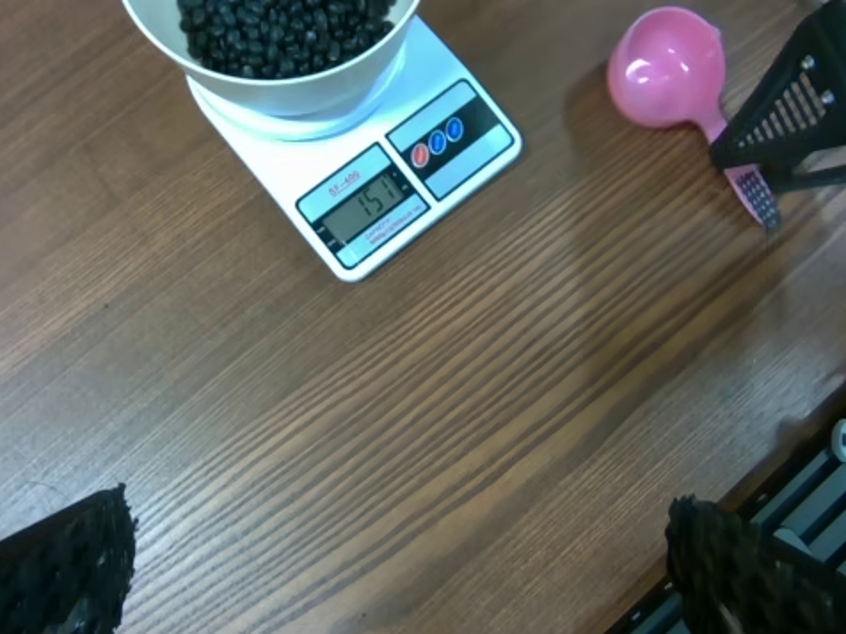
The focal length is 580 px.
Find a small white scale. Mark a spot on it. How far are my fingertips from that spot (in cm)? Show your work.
Where the fingertips would meet: pixel (408, 525), depth ≈ 9.5 cm
Small white scale: pixel (367, 174), depth ≈ 36.4 cm
Ahead = object depth - fingertip depth = 36.4 - 9.5 = 26.9 cm
Right of the fingertips ≈ -2.9 cm
Down from the fingertips ≈ -12.6 cm
Distance = √(ahead² + right² + down²) = √(26.9² + (-2.9)² + (-12.6)²) = 29.8 cm
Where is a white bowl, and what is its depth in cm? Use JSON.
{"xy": [295, 96], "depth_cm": 30.1}
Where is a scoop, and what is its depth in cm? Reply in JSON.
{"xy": [667, 61], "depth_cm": 36.9}
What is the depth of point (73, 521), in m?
0.080
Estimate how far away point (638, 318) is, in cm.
37.7
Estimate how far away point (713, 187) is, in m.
0.394
